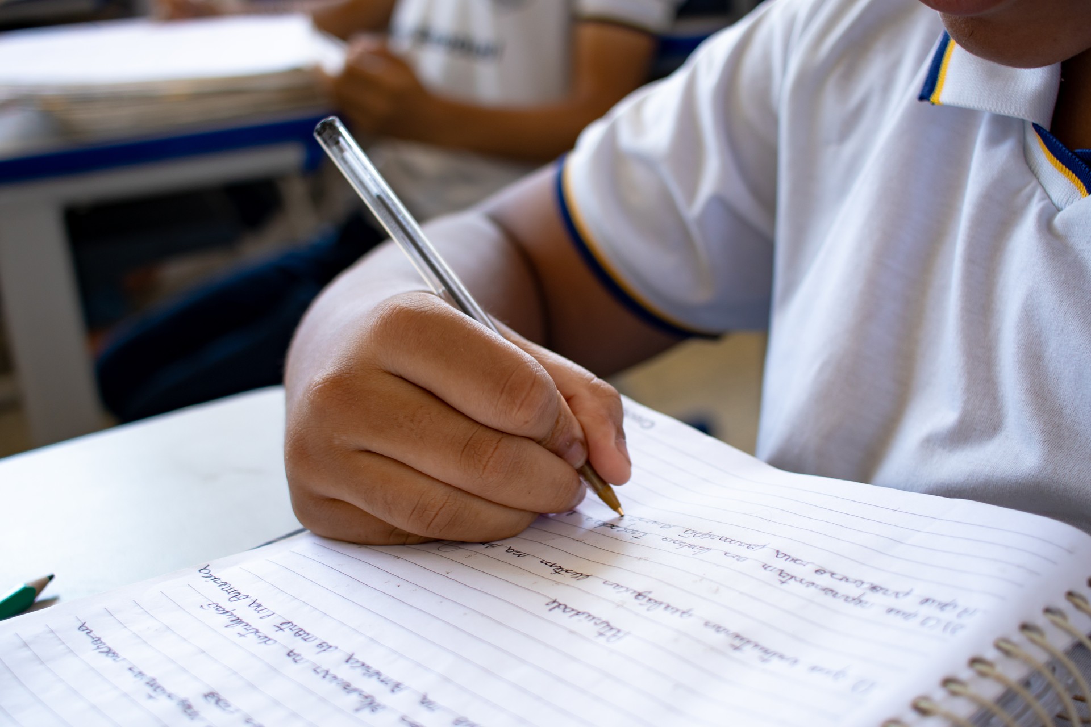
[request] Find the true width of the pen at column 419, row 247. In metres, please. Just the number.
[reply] 0.006
